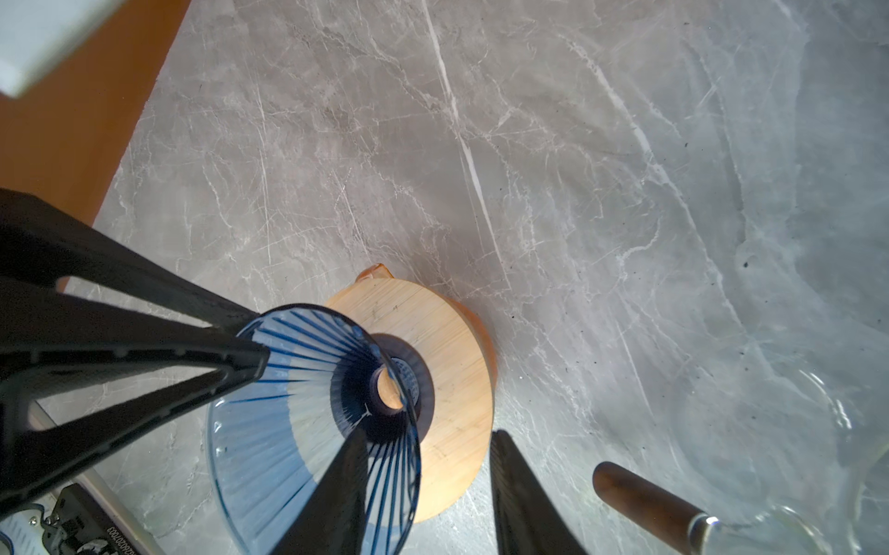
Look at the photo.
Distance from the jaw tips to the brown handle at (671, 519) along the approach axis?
0.7 inches.
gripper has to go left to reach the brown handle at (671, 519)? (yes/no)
No.
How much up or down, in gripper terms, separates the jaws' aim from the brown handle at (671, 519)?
Down 3.0 inches.
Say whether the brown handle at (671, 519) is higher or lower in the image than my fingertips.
Lower.
